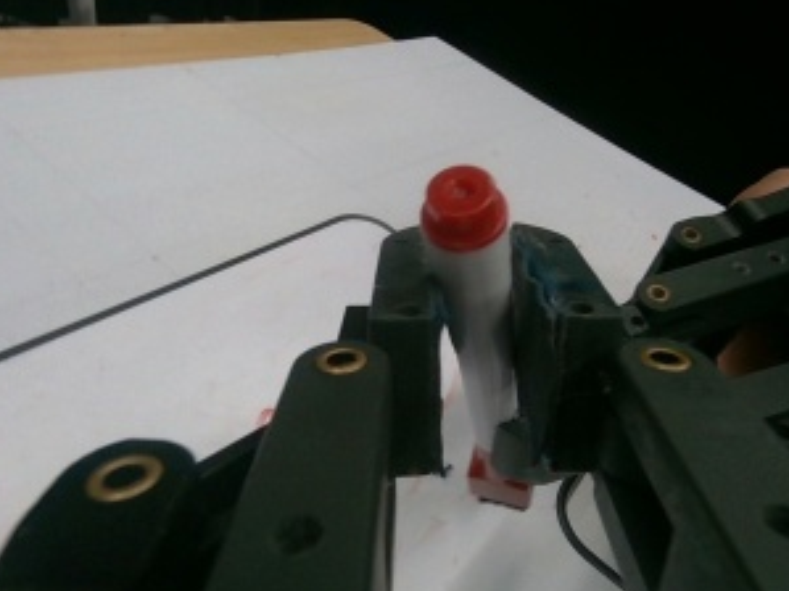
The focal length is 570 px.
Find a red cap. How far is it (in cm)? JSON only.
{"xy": [465, 201], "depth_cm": 8.5}
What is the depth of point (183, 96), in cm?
33.1
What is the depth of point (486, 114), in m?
0.460
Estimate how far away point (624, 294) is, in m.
0.325
